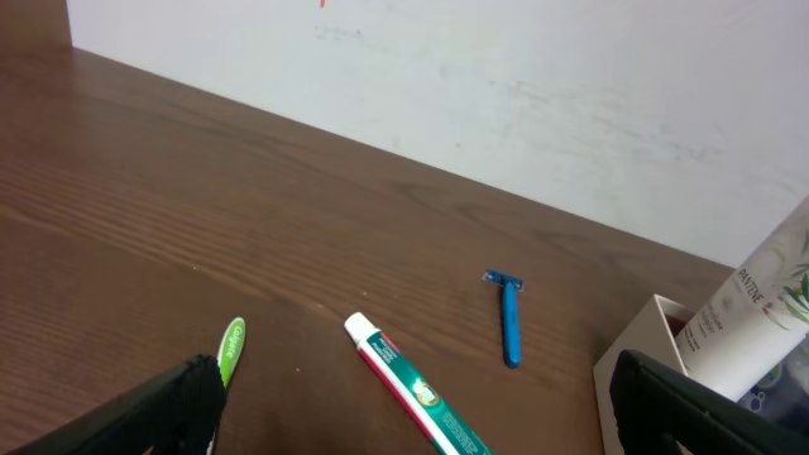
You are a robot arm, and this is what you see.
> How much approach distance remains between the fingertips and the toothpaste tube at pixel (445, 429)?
Close to 10.2 cm.
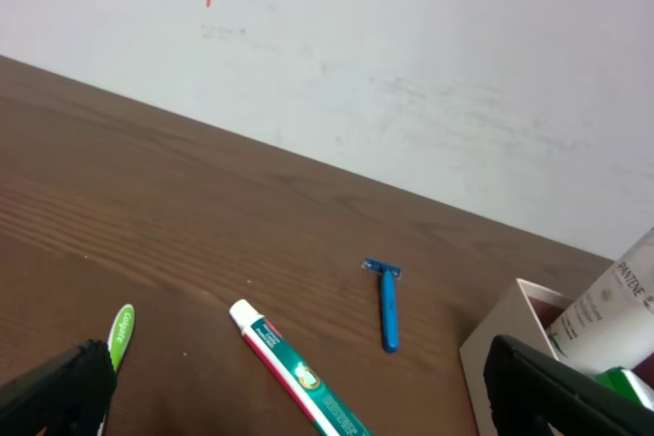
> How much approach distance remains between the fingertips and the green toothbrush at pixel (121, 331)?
Close to 13.1 cm.
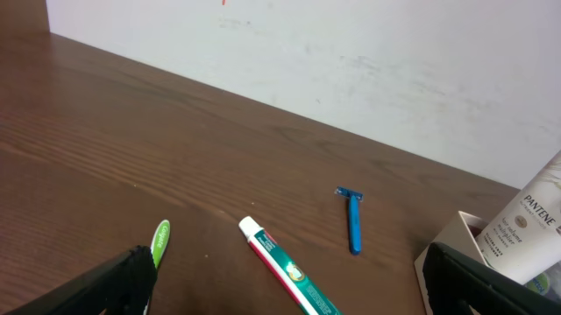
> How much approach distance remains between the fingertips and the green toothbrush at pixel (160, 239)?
Close to 13.1 cm.
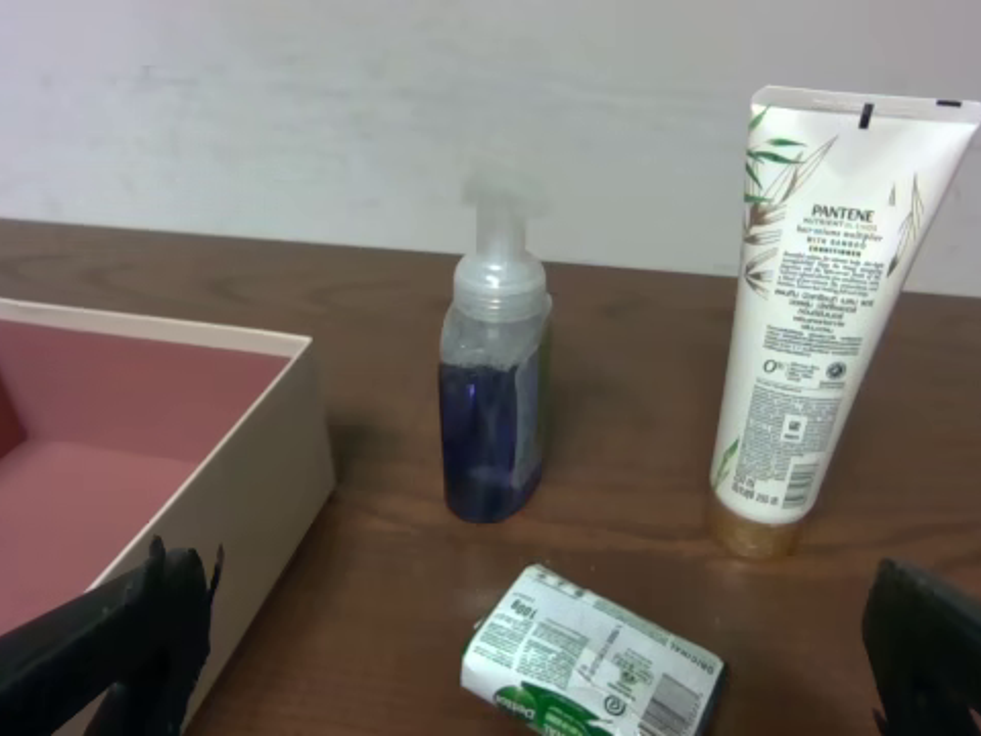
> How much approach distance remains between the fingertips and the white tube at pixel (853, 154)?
Close to 17.2 cm.
